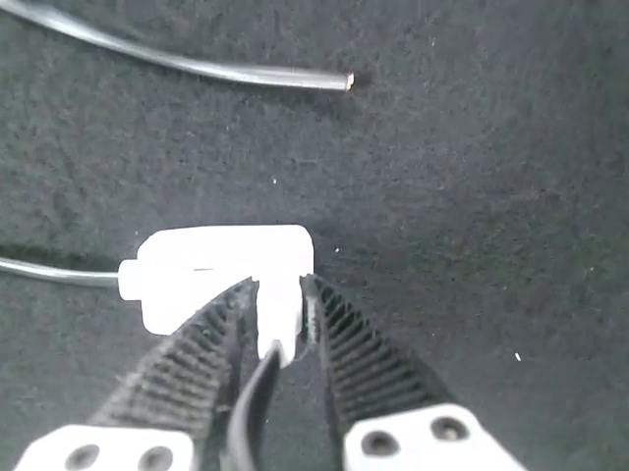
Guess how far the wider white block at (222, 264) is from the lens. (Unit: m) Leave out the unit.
0.129
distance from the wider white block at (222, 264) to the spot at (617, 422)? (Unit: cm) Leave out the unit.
15.2
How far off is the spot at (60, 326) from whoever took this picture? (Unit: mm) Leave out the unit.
144
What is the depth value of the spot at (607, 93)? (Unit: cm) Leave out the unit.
13.1
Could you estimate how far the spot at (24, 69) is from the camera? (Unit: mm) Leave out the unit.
125
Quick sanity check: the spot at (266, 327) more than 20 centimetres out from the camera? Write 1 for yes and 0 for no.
0
